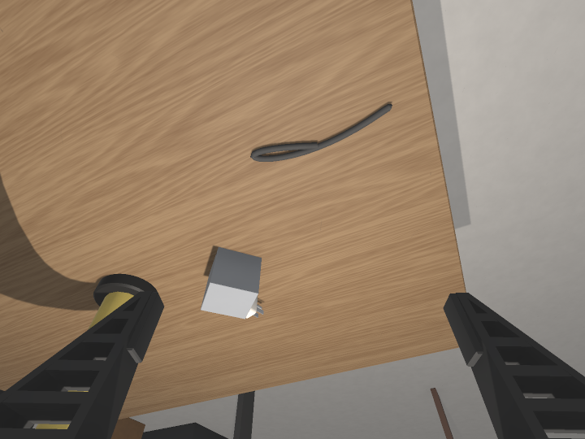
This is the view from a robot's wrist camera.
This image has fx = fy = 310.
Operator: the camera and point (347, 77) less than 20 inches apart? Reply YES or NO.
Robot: YES
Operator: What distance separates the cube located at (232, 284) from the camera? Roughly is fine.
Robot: 15 inches
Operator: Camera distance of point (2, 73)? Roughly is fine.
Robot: 11 inches
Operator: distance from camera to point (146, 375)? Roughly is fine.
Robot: 27 inches
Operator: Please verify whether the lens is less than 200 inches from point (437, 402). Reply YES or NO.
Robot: YES
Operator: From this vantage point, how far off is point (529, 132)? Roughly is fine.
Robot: 38 inches
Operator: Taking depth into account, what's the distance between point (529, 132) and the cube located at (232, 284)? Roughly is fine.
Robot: 42 inches
